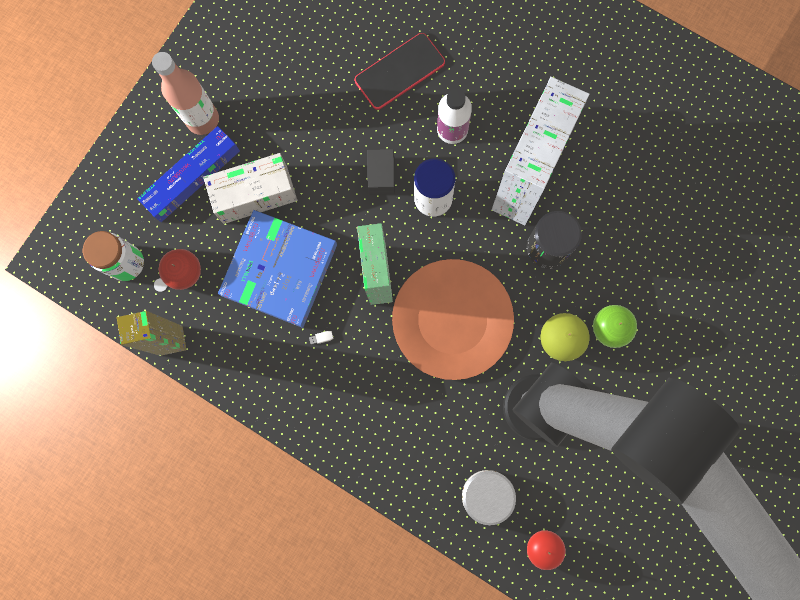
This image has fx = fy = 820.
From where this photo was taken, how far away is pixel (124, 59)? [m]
About 2.33 m.
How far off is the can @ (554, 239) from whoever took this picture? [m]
About 1.29 m.
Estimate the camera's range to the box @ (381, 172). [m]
About 1.38 m.
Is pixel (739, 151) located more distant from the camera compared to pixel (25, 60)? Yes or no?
No.
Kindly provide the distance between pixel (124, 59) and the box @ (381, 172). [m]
About 1.30 m.
